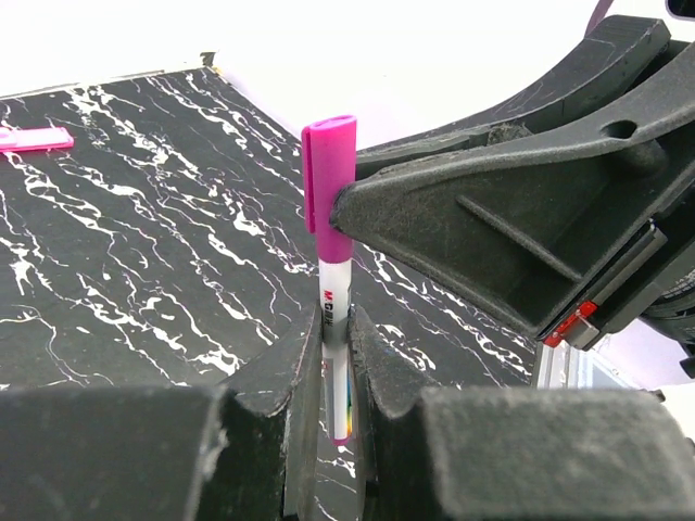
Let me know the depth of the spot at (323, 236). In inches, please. 4.8 in
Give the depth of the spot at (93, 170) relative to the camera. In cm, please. 46.6 cm
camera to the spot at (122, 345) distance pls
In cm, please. 35.7 cm
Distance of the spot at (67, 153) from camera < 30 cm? Nope
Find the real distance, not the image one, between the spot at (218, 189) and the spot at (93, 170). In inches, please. 5.5 in
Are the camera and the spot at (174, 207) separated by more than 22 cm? Yep
